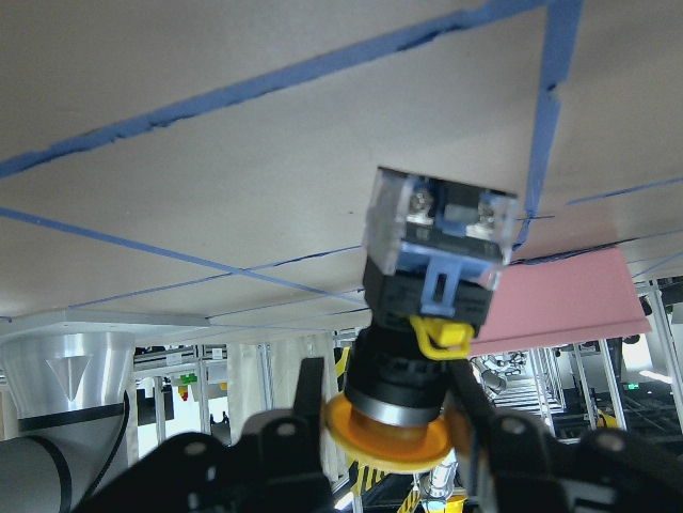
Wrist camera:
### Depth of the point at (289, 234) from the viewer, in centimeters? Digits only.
33.6

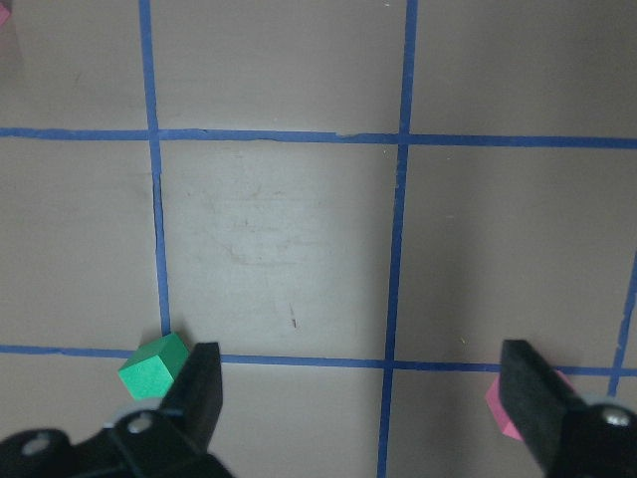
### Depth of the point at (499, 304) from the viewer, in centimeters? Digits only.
47.8

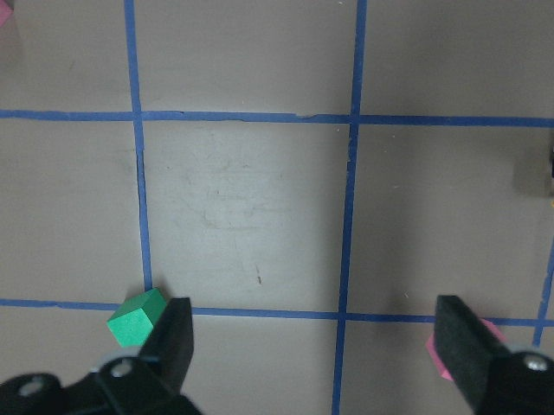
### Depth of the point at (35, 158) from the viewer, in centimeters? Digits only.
46.5

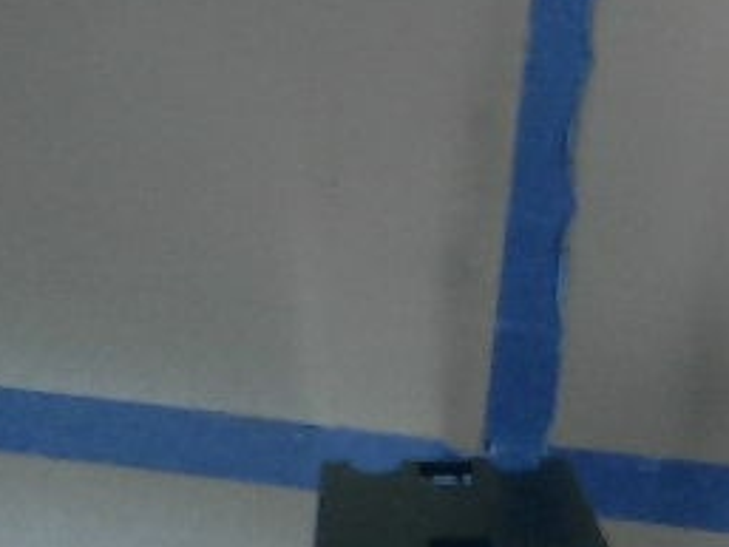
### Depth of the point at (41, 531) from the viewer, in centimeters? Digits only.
19.9

